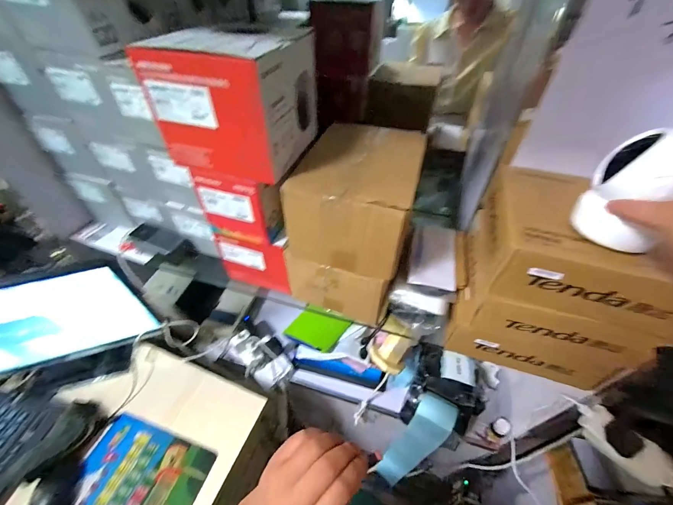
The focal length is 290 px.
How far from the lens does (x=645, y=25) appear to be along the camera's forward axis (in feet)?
1.062

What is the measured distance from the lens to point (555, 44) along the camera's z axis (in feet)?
1.206

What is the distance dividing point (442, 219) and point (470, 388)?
0.429m

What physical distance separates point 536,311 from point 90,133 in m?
0.799

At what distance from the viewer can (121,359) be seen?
2.525ft

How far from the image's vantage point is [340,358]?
30.34 inches

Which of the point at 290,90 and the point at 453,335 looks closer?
the point at 290,90

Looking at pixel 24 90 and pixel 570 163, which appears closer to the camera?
pixel 570 163

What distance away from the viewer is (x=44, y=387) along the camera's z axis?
664 millimetres

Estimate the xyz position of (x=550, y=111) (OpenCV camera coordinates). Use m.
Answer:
(0.297, -0.196, 0.403)

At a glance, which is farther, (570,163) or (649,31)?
(570,163)

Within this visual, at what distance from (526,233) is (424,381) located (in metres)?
0.487

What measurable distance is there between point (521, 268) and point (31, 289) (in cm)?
88.7

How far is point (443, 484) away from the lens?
1012 millimetres

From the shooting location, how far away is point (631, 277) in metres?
0.313

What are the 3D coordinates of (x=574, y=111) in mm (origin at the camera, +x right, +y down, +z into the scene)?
(322, -191, 392)

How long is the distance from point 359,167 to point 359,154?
0.043 meters

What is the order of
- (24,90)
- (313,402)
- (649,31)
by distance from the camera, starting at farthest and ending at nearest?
(313,402)
(24,90)
(649,31)

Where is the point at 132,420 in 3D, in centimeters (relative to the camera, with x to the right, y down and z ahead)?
(-44.7, 36.8, 63.5)

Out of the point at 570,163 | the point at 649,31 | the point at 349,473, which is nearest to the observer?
the point at 349,473

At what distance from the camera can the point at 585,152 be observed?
0.404 meters

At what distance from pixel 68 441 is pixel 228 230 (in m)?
0.549

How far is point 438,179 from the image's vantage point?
0.834m
